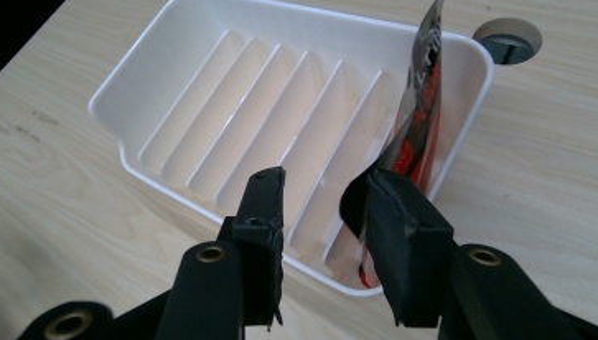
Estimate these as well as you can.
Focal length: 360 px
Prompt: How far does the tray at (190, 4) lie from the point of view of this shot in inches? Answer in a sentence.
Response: In this image, the depth of the tray at (190, 4) is roughly 11 inches.

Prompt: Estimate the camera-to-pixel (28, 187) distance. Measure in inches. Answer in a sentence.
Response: Pixel (28, 187) sits 14 inches from the camera.

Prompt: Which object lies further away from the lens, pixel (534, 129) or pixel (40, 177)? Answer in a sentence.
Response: Of pixel (534, 129) and pixel (40, 177), the more distant from the viewpoint is pixel (40, 177).

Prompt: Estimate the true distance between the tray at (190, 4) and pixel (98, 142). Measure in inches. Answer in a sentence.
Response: The direct distance between the tray at (190, 4) and pixel (98, 142) works out to 7 inches.

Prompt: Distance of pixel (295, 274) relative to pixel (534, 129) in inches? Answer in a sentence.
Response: Going straight from pixel (534, 129) to pixel (295, 274) covers 8 inches.

